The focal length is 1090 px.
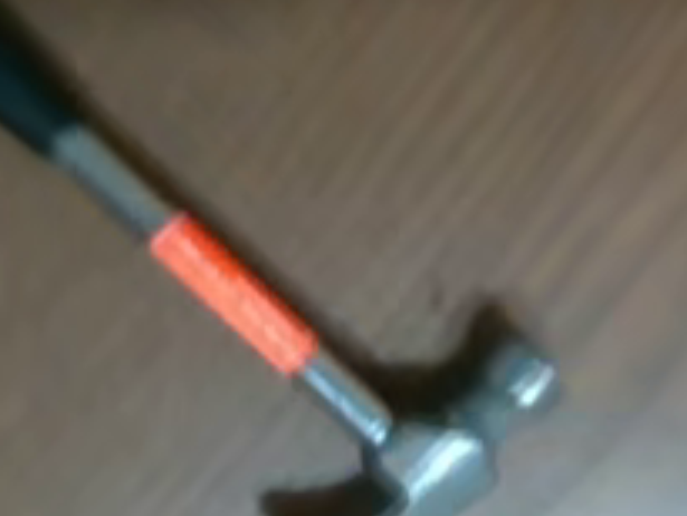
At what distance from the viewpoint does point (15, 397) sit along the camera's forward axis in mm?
215

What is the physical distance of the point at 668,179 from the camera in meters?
0.215

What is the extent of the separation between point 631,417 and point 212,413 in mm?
84

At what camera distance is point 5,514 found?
0.712ft

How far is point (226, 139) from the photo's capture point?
21.1 centimetres

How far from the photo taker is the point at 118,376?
215mm

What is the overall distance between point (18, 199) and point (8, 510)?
64 mm

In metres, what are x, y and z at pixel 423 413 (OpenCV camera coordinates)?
(0.016, 0.032, 0.217)

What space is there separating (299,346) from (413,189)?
0.037 m

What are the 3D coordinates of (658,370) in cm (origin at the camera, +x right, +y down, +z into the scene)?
(6.2, 2.3, 21.8)

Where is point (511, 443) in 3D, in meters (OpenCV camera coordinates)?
(0.033, 0.038, 0.219)

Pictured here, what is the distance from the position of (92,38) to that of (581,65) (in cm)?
9.2

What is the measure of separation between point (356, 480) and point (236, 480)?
25 mm

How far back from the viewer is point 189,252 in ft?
0.674

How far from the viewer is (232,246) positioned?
0.213 metres

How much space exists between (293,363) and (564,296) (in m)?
0.055

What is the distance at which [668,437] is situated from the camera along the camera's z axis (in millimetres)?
220

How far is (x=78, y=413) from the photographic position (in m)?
0.215
